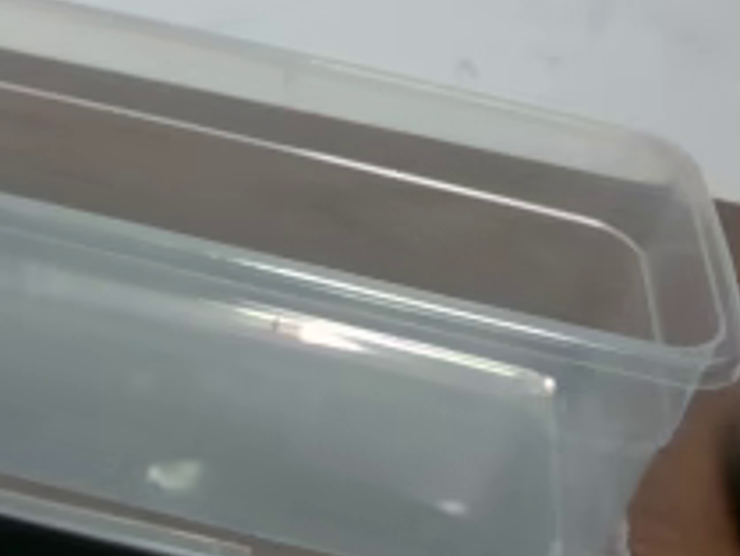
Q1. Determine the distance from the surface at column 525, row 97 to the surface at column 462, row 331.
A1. I get 13.8 in.

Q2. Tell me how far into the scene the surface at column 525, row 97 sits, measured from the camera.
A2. It's about 24.0 in away.

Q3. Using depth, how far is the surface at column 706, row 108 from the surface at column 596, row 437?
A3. About 13.9 in apart.

